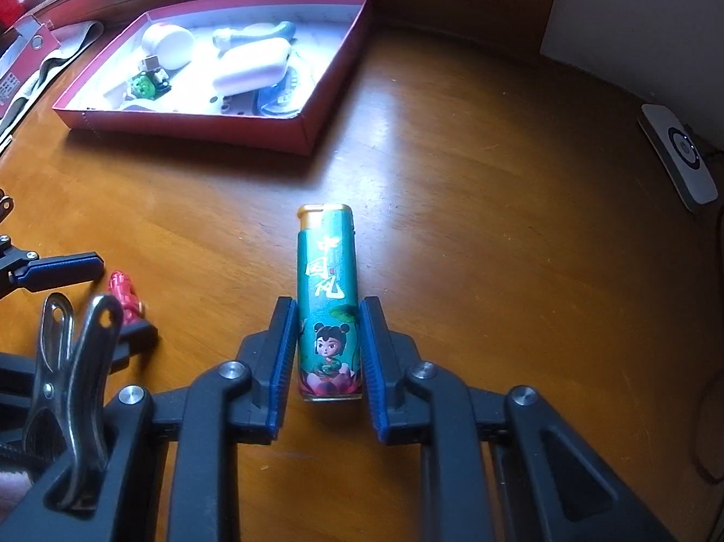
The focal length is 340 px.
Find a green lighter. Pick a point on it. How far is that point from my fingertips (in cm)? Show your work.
Where the fingertips would meet: at (334, 313), depth ≈ 12.9 cm
Green lighter: at (329, 348), depth ≈ 11.5 cm
Ahead = object depth - fingertip depth = 11.5 - 12.9 = -1.4 cm
Right of the fingertips ≈ -0.2 cm
Down from the fingertips ≈ 0.9 cm
Straight-line distance = √(ahead² + right² + down²) = √((-1.4)² + (-0.2)² + 0.9²) = 1.7 cm
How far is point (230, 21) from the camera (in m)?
0.298
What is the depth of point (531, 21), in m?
0.193
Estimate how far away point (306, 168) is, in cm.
19.2
